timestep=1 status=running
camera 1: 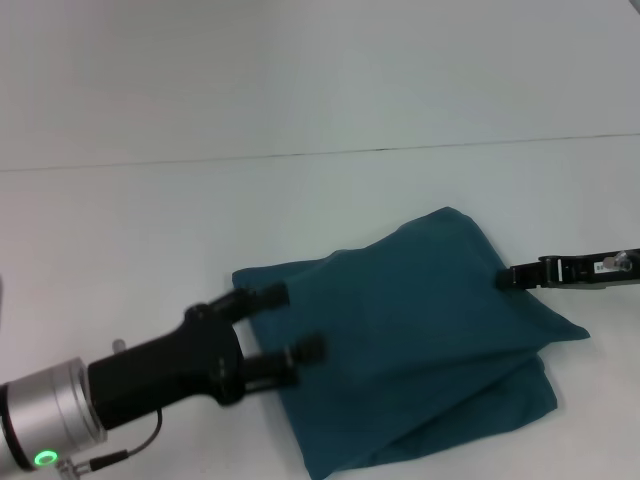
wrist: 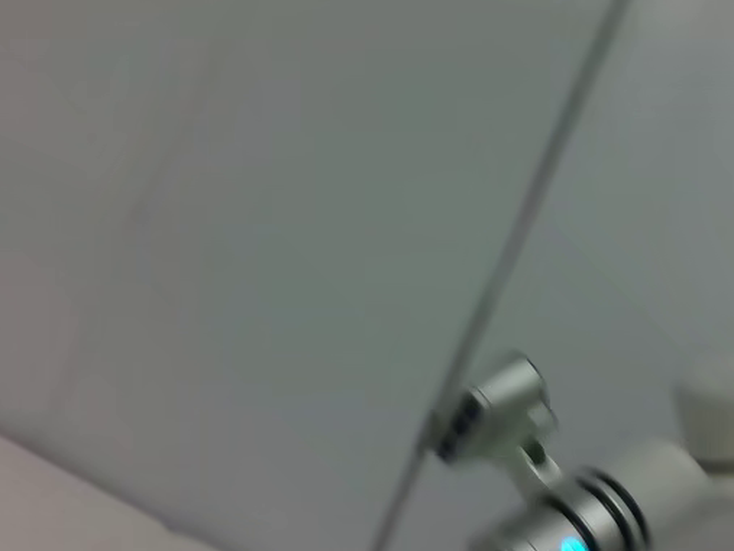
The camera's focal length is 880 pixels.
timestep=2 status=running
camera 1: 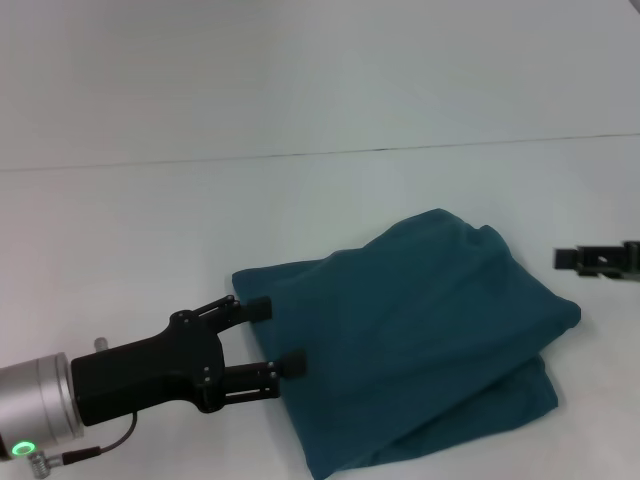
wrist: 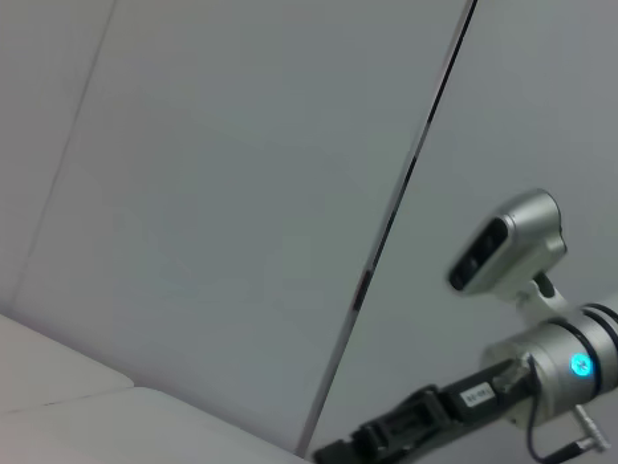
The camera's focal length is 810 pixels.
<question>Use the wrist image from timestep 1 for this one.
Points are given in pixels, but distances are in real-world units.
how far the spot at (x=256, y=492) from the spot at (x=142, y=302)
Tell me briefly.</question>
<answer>Roughly 9.1 in in a straight line.</answer>
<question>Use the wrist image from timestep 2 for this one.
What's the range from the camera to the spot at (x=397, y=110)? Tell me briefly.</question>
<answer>About 31.2 in.</answer>
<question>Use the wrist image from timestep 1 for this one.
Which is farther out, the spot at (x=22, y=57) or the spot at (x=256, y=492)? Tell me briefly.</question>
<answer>The spot at (x=22, y=57) sits farther back.</answer>
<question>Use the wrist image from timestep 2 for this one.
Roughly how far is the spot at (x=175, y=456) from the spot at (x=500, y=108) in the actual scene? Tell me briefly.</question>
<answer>Straight line: 16.9 in.</answer>
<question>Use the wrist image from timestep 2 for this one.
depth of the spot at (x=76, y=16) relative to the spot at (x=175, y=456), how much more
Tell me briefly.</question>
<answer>The gap is 9.3 in.</answer>
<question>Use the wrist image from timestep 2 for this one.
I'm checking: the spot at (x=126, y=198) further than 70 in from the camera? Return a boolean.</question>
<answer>False</answer>
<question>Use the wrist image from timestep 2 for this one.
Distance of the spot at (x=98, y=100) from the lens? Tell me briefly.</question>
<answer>Looks like 35.5 in.</answer>
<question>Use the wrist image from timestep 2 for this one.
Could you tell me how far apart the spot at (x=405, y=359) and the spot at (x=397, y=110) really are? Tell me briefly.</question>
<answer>The distance is about 9.5 in.</answer>
